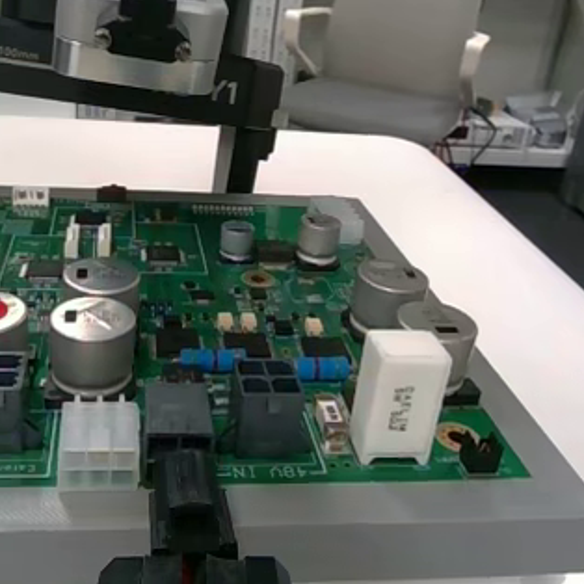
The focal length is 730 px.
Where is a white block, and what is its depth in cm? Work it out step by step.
Pixel: (397, 393)
Edge pixels: (388, 460), (410, 330)
Span in the image = √((410 - 388)² + (460 - 330)²) = 132 px
Actual span ≈ 2.5 cm
Depth = focal length × actual span / span in the image = 730 × 2.5 / 132 = 13.8 cm
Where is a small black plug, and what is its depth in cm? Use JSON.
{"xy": [186, 519], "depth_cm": 11.0}
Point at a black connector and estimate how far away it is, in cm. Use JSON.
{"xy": [179, 421], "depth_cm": 12.9}
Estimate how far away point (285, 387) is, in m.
0.140
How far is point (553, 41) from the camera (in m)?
2.912
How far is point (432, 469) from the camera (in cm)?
14.0
